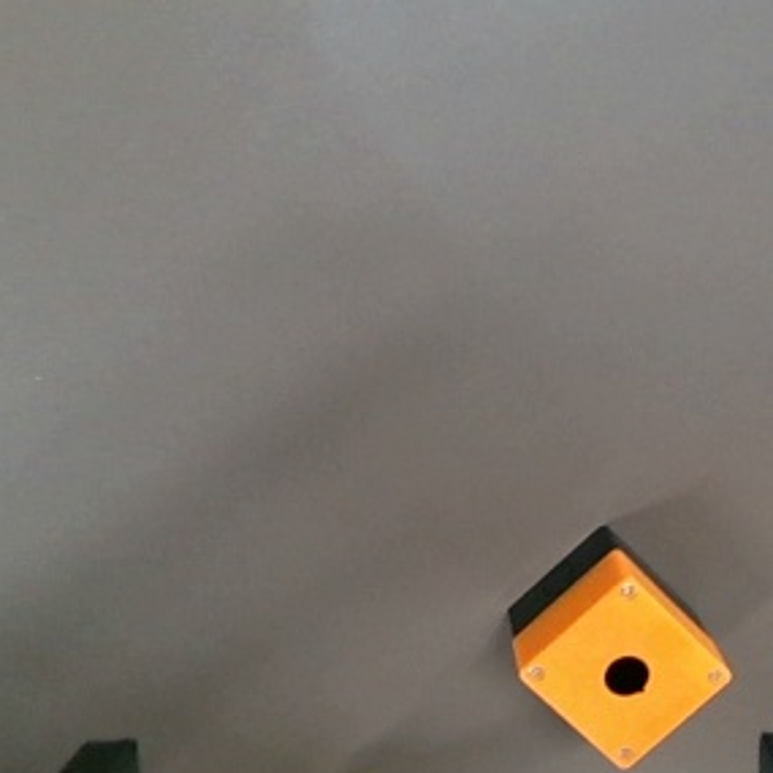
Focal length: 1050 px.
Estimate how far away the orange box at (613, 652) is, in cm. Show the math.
Physical size ≈ 9.6 cm
Edges: (542, 581), (682, 721)
Size in the image = √((682 - 542)² + (721 - 581)²) = 198 px
Distance = focal length × physical size / size in the image = 1050 × 9.6 / 198 = 50.9 cm
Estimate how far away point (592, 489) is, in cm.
53.7
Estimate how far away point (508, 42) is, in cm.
47.5
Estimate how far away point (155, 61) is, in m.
0.46
